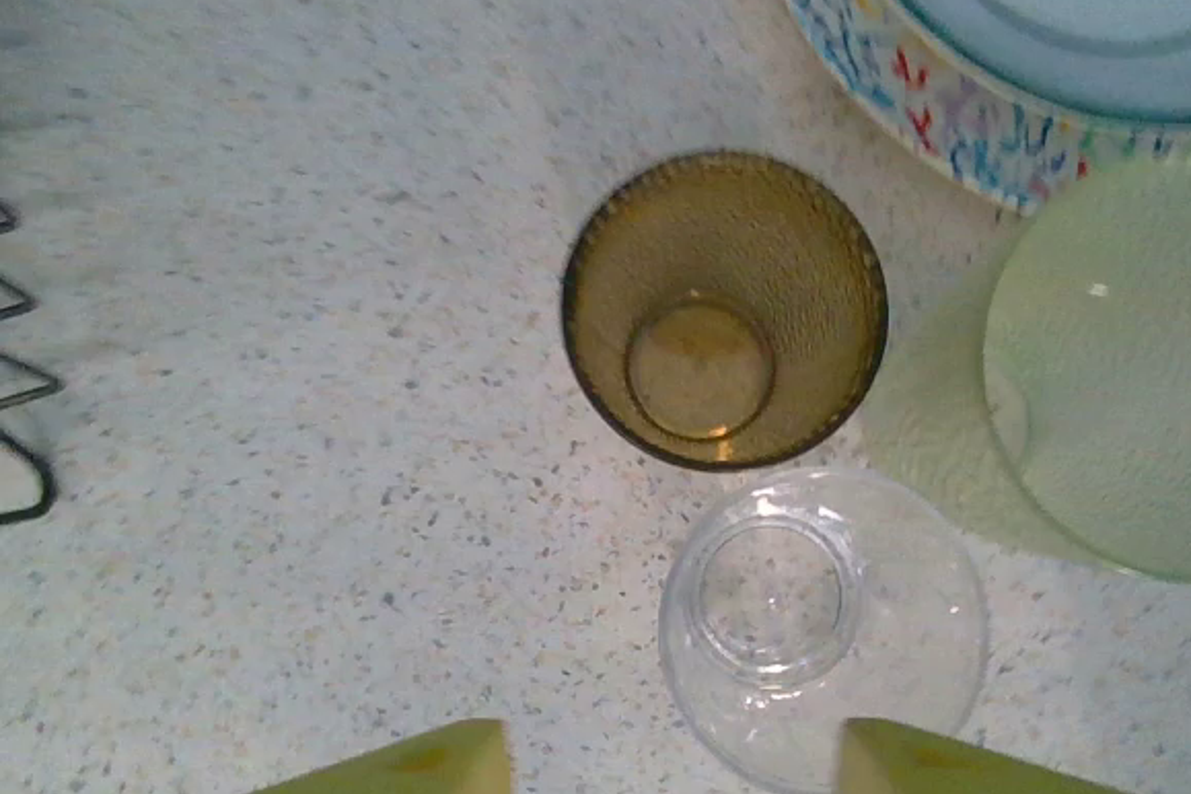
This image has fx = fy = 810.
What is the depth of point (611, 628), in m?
0.253
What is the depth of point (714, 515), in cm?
25.6
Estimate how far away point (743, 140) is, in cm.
26.3
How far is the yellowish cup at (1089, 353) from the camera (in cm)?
15.2
